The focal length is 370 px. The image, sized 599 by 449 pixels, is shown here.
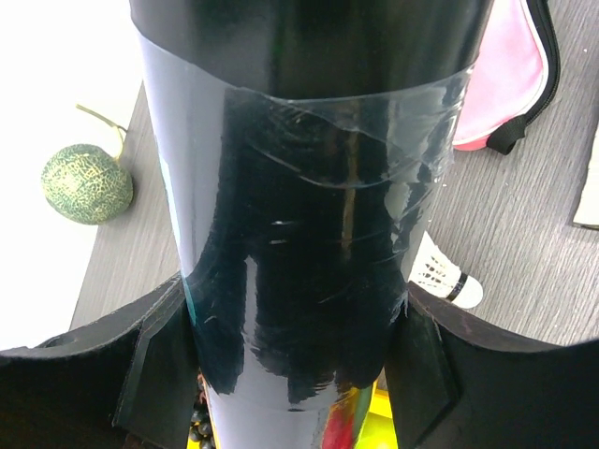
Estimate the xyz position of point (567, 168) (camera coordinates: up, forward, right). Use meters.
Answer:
(0.045, 0.283, 0.208)

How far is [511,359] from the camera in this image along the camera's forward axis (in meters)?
0.052

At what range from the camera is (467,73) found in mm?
65

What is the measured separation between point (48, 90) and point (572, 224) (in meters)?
0.663

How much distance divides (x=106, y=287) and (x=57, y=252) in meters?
0.108

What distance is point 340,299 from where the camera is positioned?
0.082 metres

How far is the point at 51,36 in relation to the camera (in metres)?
0.517

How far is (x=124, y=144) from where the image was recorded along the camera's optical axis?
0.618 m

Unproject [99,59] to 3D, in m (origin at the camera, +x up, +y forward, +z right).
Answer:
(0.263, 0.572, -0.316)

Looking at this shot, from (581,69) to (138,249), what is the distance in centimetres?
57.2

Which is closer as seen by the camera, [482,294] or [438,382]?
[438,382]

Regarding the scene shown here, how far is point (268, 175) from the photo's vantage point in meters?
0.064

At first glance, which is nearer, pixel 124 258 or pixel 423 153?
pixel 423 153

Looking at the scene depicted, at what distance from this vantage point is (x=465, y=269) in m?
0.316

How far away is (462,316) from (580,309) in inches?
9.84

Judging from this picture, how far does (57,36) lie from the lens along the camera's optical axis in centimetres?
52.2

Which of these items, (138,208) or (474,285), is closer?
(474,285)

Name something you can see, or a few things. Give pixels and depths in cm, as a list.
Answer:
- long black tube (309, 235): 7.0 cm
